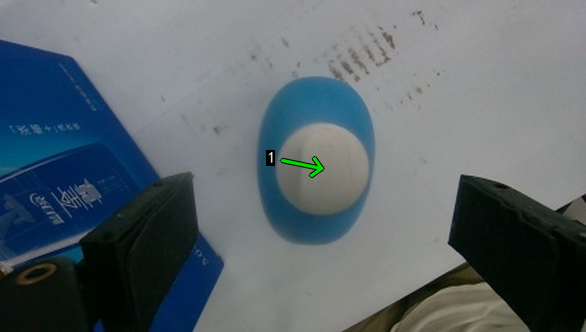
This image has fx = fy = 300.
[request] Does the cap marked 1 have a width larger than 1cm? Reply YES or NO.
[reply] YES
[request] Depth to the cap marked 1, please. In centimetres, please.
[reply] roughly 10.0cm
